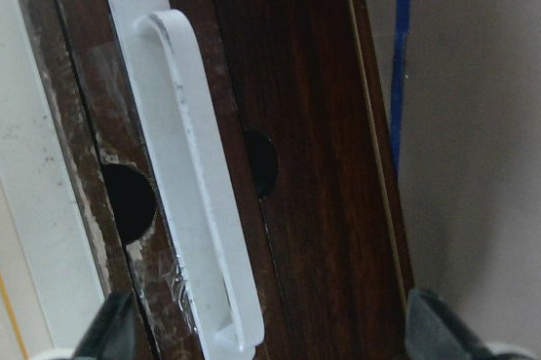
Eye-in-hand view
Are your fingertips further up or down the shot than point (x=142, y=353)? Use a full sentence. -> In the shot, the fingertips appear further up.
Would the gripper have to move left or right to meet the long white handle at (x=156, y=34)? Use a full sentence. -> To grasp the long white handle at (x=156, y=34), the jaws have to slide left.
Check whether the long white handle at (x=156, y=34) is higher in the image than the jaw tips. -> Yes.
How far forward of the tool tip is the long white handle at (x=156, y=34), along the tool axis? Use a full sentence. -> Only counting the approach direction, the long white handle at (x=156, y=34) is forward of the fingertip plane by 0.059 meters.
